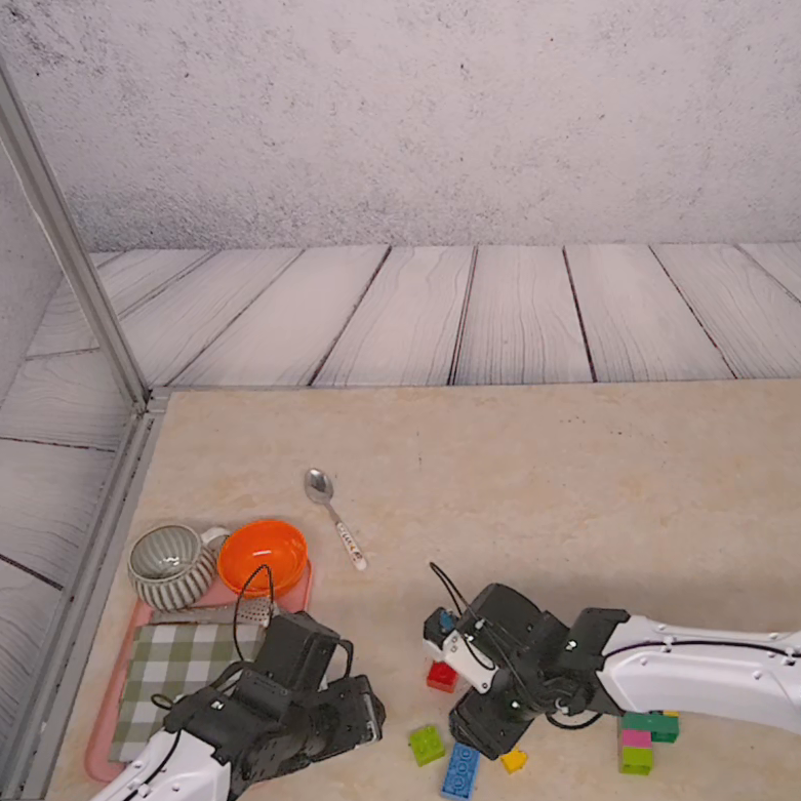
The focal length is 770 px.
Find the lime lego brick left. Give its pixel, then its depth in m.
(428, 745), 0.859 m
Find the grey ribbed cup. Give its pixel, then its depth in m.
(172, 567), 1.018 m
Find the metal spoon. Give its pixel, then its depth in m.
(318, 482), 1.095 m
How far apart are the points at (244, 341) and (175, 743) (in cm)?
75.8
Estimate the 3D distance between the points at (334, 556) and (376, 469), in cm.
15.6
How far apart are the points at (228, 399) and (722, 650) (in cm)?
91.3
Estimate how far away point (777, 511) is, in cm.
108.7
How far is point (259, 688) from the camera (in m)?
0.659
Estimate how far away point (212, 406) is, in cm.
123.5
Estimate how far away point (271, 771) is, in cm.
63.0
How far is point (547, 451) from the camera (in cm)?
115.8
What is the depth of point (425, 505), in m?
1.096
